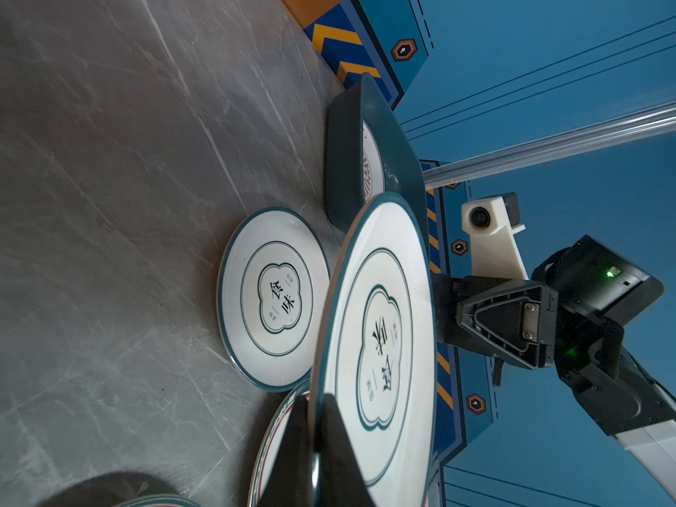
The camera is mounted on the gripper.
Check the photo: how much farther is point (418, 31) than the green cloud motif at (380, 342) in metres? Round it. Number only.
0.33
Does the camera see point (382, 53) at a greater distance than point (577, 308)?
Yes
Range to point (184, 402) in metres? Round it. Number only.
0.22
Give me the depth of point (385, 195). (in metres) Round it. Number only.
0.15
